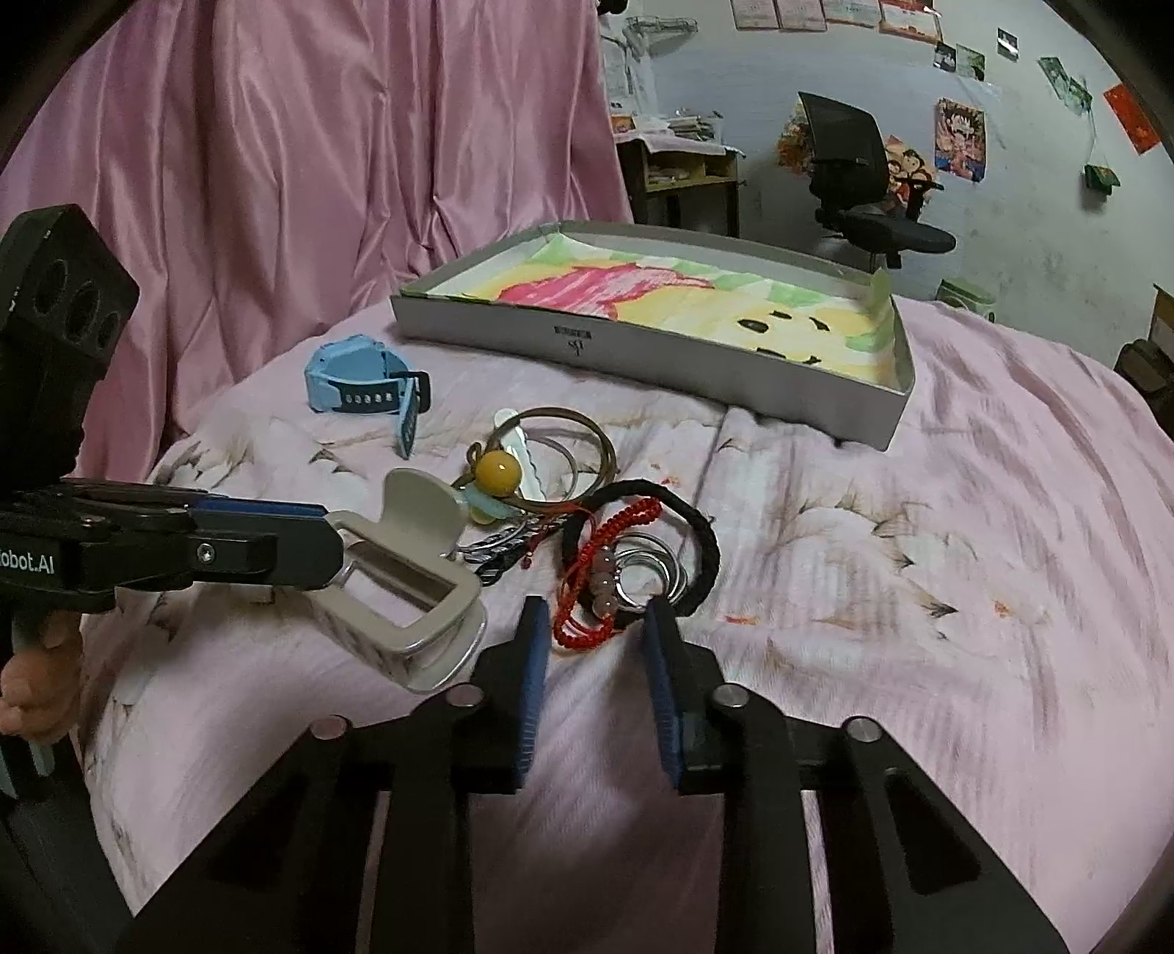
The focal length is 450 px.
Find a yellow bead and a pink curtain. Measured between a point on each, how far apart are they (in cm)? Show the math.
Yellow bead: pixel (500, 467), depth ≈ 16.4 cm
Pink curtain: pixel (294, 184), depth ≈ 35.9 cm
Offset across the image ≈ 49.1 cm
Depth offset = 35.9 - 16.4 = 19.5 cm
Distance = sqrt(offset across the image^2 + depth offset^2) = sqrt(49.1^2 + 19.5^2) = 52.8 cm
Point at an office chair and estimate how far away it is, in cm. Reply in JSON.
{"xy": [859, 184], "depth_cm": 111.4}
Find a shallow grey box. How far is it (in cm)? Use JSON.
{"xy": [624, 338], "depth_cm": 22.2}
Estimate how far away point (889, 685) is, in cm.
9.7
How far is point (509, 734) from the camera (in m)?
0.070
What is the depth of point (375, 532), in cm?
12.4
